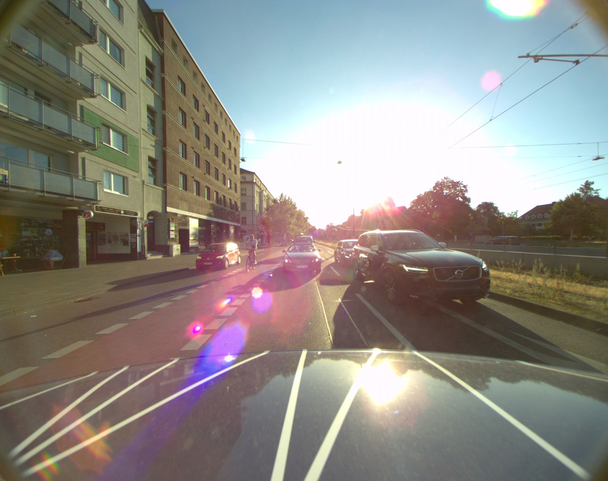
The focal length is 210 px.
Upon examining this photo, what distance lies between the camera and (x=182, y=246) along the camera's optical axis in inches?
788

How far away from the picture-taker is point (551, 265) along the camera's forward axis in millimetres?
7958

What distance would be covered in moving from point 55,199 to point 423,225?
3470 inches

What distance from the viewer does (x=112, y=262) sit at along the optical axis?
50.1 feet

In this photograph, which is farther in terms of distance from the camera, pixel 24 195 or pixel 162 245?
pixel 162 245

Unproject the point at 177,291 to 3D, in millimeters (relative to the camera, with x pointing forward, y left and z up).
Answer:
(7428, 4448, -1686)

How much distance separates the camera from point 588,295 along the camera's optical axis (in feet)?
17.6

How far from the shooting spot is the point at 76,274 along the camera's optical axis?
33.4 feet

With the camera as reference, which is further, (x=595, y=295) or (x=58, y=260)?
(x=58, y=260)

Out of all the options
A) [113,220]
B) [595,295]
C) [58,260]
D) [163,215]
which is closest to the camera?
[595,295]

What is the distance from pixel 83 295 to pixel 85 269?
6.79 meters

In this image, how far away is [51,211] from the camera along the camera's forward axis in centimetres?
1120

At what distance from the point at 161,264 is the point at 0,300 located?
26.9ft

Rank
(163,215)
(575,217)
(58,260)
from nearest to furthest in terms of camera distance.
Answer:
(58,260) < (163,215) < (575,217)

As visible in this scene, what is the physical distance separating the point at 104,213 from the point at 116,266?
10.5 ft

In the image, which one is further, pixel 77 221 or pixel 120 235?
pixel 120 235

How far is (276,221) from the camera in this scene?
1946 inches

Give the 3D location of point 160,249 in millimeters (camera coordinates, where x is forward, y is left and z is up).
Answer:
(18164, 12338, -531)

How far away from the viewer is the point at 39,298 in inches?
253

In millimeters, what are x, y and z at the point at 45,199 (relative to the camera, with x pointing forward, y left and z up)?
(9307, 11325, 1898)

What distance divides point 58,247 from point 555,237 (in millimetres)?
105984

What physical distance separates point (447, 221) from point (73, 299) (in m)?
75.3

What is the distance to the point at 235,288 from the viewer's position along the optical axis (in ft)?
25.0
